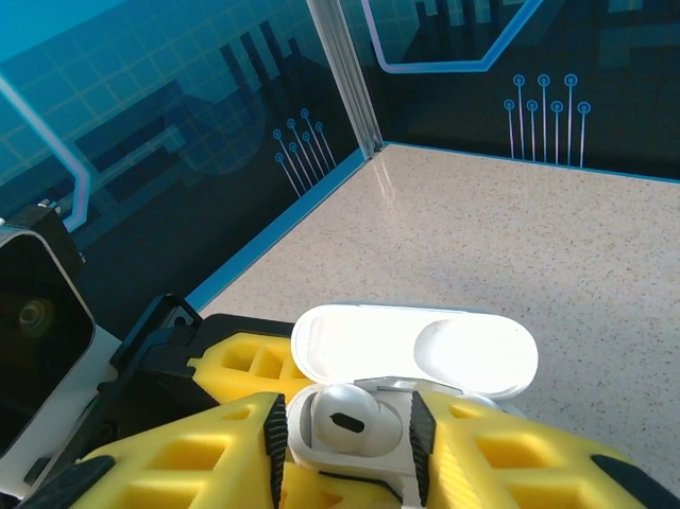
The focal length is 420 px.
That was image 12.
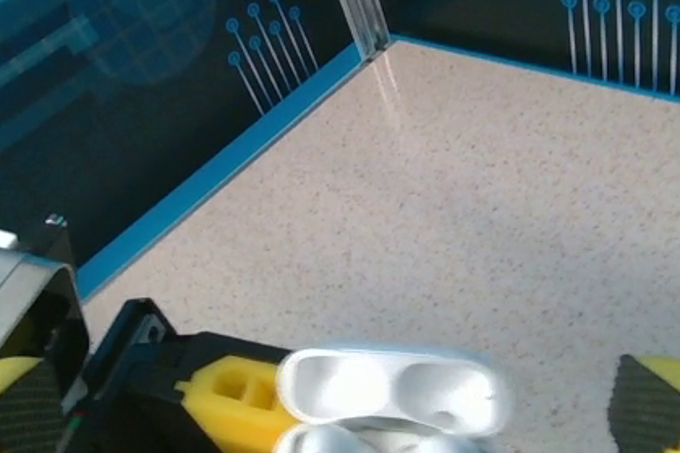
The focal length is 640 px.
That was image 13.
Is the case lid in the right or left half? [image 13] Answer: right
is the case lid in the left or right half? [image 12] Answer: right
